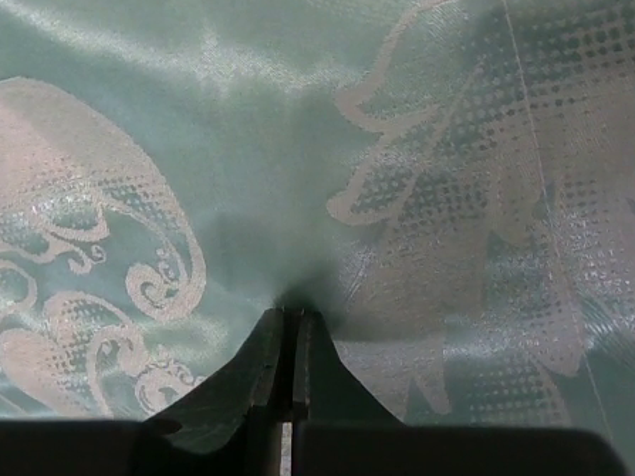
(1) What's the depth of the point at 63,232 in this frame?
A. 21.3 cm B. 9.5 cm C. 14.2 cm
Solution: C
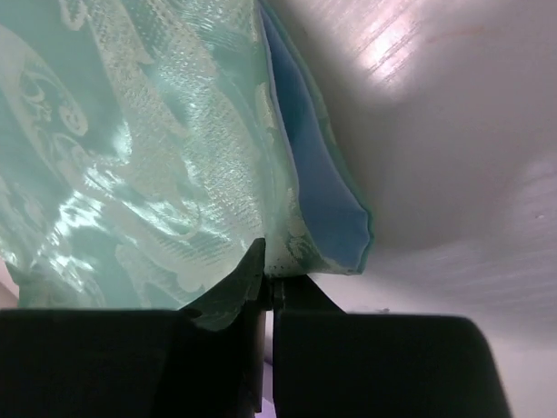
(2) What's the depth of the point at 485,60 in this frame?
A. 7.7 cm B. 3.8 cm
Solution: A
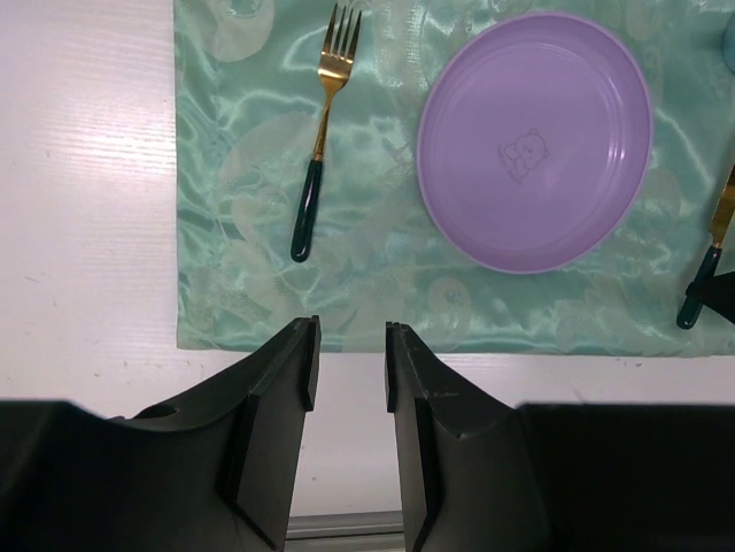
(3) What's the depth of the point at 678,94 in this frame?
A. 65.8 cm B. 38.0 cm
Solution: B
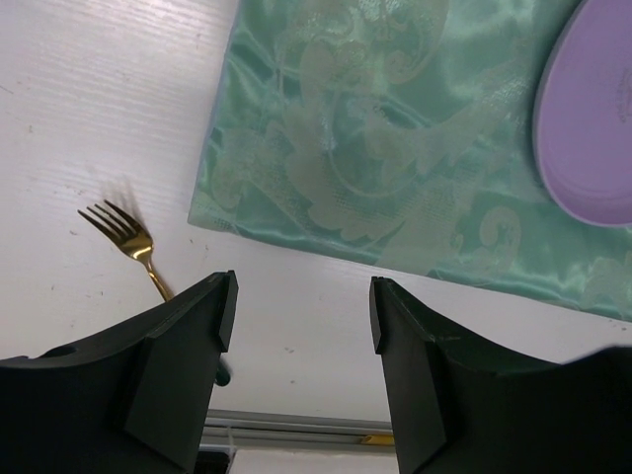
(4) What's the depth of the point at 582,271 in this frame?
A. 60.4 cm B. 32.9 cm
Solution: B
